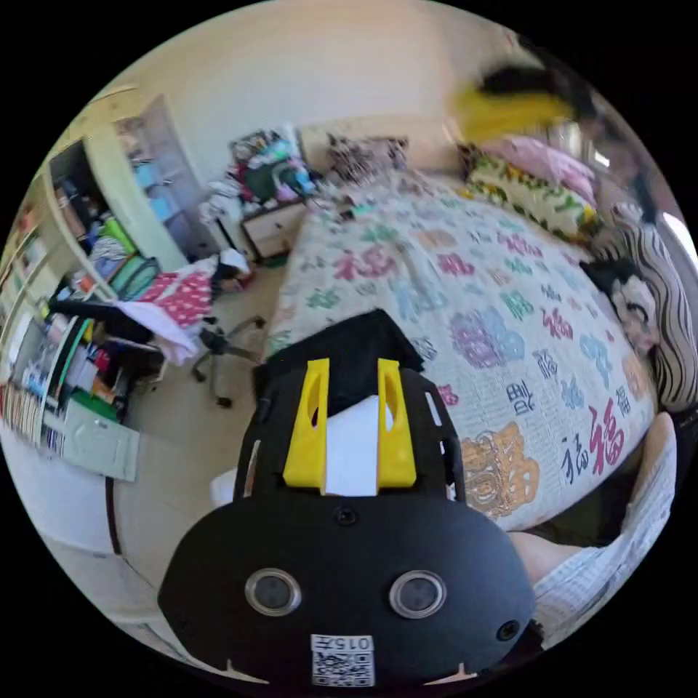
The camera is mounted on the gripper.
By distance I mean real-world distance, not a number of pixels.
The segment joining pixel [308, 212] and pixel [488, 388] has a length of 1369 millimeters.
The distance between the camera and pixel [308, 212] comes out to 1121 millimeters.
Measured in 3D, the distance from pixel [483, 440] to pixel [398, 324] is 337 millimeters.
In the real scene, pixel [320, 239] and pixel [478, 225] are separated by 778 millimeters, point to point.
The distance between the camera and pixel [483, 440] comes out to 341 millimeters.
